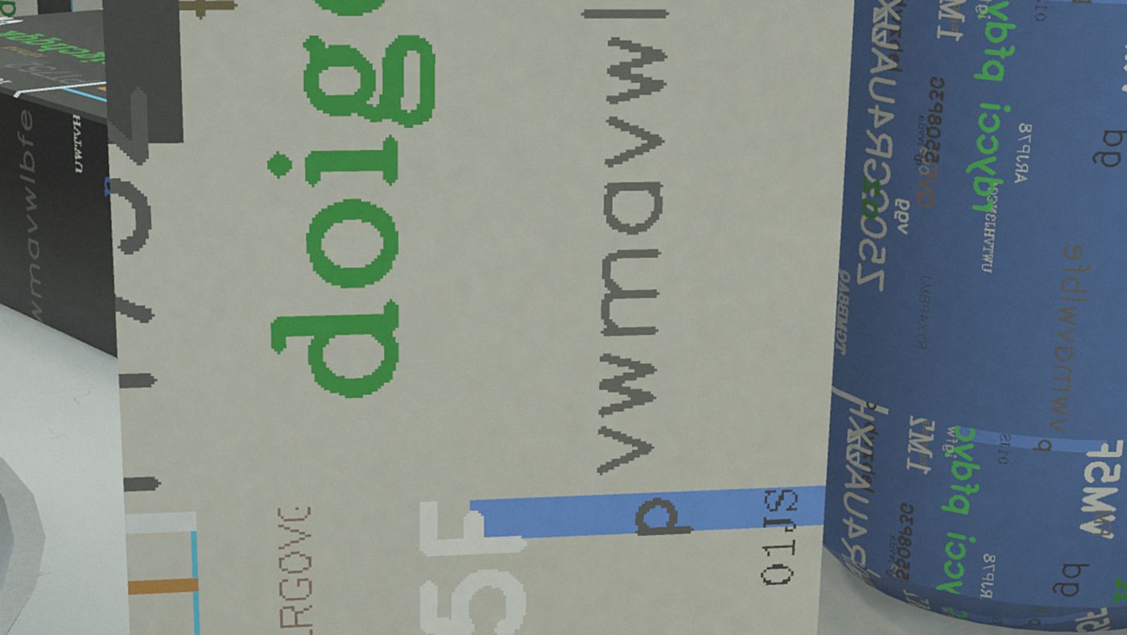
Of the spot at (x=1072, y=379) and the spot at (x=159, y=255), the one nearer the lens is the spot at (x=159, y=255).
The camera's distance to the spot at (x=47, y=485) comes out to 293 millimetres.
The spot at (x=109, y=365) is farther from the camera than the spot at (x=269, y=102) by 173 millimetres.
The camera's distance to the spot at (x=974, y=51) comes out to 230 millimetres.
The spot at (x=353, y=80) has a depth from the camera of 175 millimetres.
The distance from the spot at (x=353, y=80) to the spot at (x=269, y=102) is 7 millimetres.
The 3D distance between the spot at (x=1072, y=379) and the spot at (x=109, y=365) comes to 177 millimetres.
